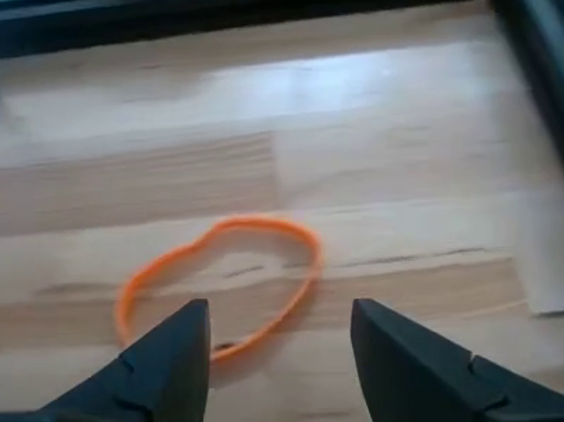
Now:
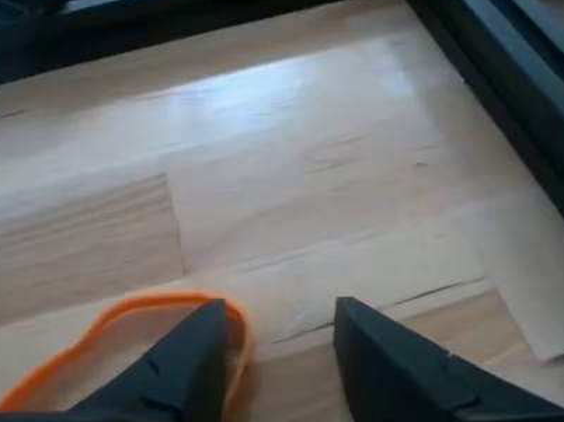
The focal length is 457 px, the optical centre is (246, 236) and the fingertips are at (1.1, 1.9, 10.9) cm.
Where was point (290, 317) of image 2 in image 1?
[353, 254]
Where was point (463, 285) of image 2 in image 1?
[487, 253]
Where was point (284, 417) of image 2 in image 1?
[340, 317]
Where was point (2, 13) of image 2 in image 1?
out of view
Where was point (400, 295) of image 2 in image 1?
[439, 249]
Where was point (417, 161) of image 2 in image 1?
[474, 152]
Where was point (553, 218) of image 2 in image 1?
out of view
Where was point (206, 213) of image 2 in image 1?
[299, 167]
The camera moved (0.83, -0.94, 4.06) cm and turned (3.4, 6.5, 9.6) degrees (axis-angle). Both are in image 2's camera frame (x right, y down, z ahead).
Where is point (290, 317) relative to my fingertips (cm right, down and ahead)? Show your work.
Same point in image 1: (353, 254)
Lens distortion: small
Corrected for the turn = (353, 254) rotated by (-3.4, -6.5, -9.6) degrees = (304, 267)
Shift in y = 267 - 317 = -50 px
Pixels from centre = 267 - 236 = 31 px
Depth = (focal length * move down - pixels from centre * move ahead) / shift = (457 * (-0.94) - 31 * 4.06) / (-50) = (-429.58 - 125.86) / (-50) = -555.44 / (-50) = 11.1 cm
Right of the camera = (x - centre x) * depth / focal length = (290 - 246) * 11.1 / 457 = 1.1 cm
Down from the camera = (y - centre y) * depth / focal length = (317 - 236) * 11.1 / 457 = 2.0 cm
From the fingertips = (right, down, depth) - fingertips = (1.1, 2.0, 11.1) - (1.1, 1.9, 10.9) = (0.0, 0.1, 0.2) cm
Between the fingers? yes
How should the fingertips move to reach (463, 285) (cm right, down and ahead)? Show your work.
Same point in image 1: (487, 253)
Lens distortion: small
Corrected for the turn = (487, 253) rotated by (-3.4, -6.5, -9.6) degrees = (426, 244)
Shift in y = 244 - 285 = -41 px
Pixels from centre = 244 - 236 = 8 px
Depth = (focal length * move down - pixels from centre * move ahead) / shift = (457 * (-0.94) - 8 * 4.06) / (-41) = (-429.58 - 32.48) / (-41) = -462.06 / (-41) = 11.3 cm
Right of the camera = (x - centre x) * depth / focal length = (463 - 246) * 11.3 / 457 = 5.4 cm
Down from the camera = (y - centre y) * depth / focal length = (285 - 236) * 11.3 / 457 = 1.2 cm
From the fingertips = (right, down, depth) - fingertips = (5.4, 1.2, 11.3) - (1.1, 1.9, 10.9) = (4.3, -0.7, 0.4) cm
Between the fingers? maybe
